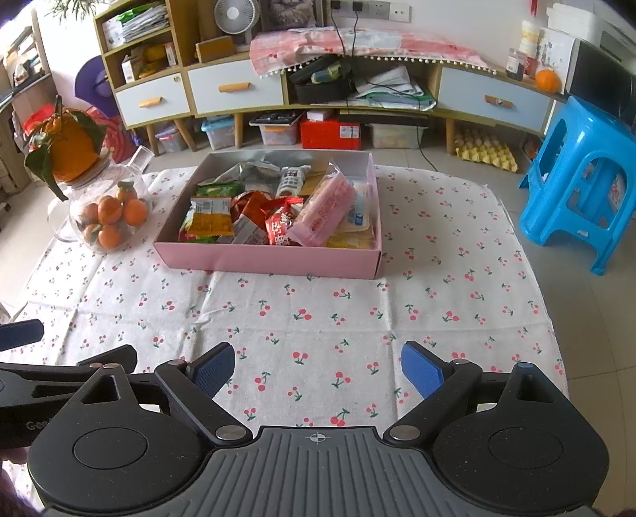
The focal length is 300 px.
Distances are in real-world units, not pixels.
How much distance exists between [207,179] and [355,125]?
769 millimetres

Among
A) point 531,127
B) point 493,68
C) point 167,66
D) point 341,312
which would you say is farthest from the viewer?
point 167,66

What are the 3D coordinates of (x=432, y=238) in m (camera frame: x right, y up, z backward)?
(0.141, 0.045, -0.350)

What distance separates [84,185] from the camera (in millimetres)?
290

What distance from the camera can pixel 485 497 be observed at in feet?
0.111

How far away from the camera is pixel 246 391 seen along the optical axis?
9.60 inches

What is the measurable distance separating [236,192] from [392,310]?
247 mm

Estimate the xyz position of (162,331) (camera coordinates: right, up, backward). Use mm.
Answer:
(-165, -60, -279)

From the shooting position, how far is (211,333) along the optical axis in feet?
0.918

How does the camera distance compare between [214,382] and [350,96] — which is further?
[350,96]

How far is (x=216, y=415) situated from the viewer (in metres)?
0.062

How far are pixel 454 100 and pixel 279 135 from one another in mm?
683

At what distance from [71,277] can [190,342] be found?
0.259 metres

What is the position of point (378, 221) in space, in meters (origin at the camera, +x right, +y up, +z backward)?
(0.063, 0.056, -0.307)

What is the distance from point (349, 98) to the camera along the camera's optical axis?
910mm

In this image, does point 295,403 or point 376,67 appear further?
point 376,67

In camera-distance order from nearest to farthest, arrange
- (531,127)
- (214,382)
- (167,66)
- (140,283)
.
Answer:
(214,382) < (140,283) < (531,127) < (167,66)

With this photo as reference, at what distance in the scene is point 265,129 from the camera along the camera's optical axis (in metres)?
1.064

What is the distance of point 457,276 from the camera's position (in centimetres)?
31.2

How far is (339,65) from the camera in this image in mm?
802

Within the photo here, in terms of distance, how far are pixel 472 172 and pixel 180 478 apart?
1.201 m

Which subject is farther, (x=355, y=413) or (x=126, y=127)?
(x=126, y=127)

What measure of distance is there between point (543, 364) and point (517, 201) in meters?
0.890
